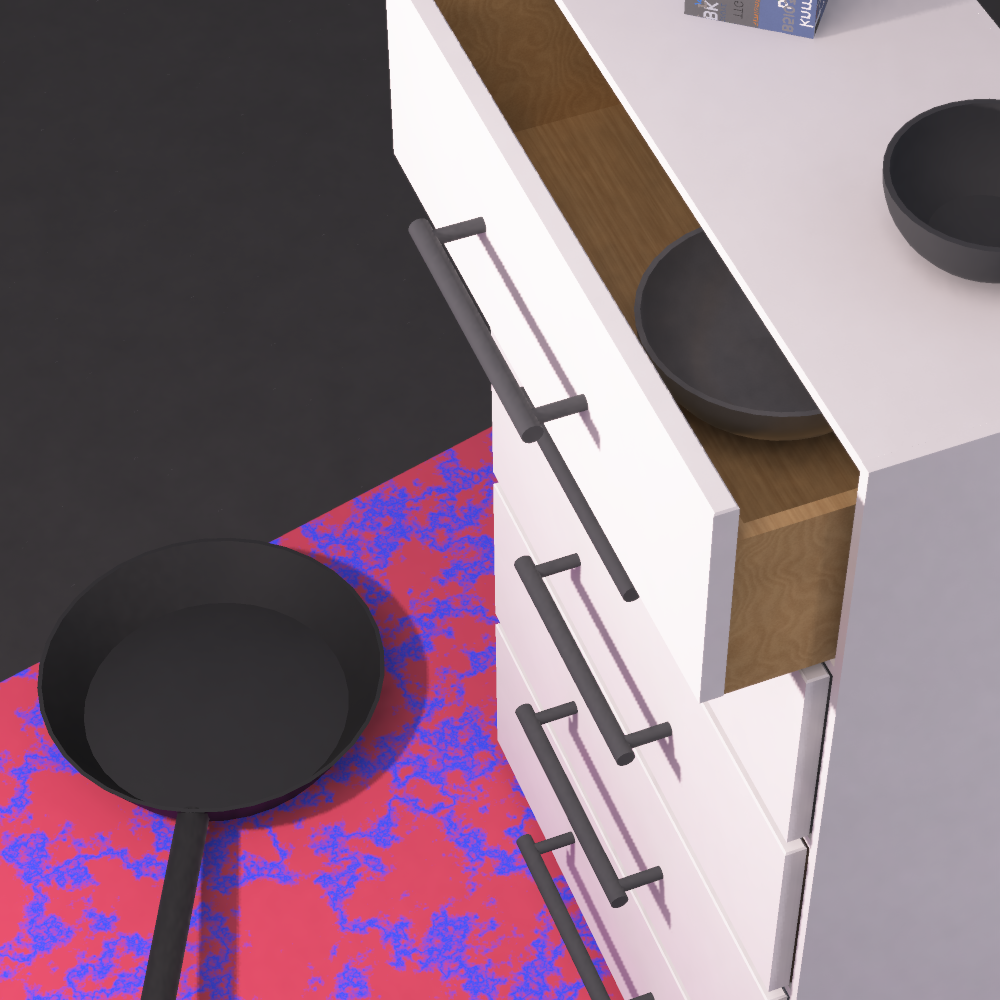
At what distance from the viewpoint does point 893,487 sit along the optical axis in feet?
3.77

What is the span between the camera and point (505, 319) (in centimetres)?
135.6

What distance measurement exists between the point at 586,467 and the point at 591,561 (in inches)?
9.89

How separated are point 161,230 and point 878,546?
2.12 metres

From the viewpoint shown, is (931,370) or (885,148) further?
(885,148)

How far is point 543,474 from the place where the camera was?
1.58 meters

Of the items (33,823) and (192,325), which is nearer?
(33,823)

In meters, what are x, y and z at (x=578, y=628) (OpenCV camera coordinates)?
(0.046, 0.075, 1.609)

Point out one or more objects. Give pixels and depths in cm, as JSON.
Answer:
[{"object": "pan", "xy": [208, 695], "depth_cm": 193.9}]

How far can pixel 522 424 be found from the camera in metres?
1.25

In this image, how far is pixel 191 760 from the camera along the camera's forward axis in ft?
6.24

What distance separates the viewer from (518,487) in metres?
1.65

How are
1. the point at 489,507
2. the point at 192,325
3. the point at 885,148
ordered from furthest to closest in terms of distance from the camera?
the point at 192,325 → the point at 489,507 → the point at 885,148

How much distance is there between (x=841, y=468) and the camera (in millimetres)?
1321

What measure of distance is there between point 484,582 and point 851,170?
80.0 centimetres

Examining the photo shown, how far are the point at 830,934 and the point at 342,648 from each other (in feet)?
2.05

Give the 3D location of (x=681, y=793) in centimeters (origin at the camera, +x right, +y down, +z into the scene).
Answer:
(9.9, 16.0, 150.1)

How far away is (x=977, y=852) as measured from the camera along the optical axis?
1.41m
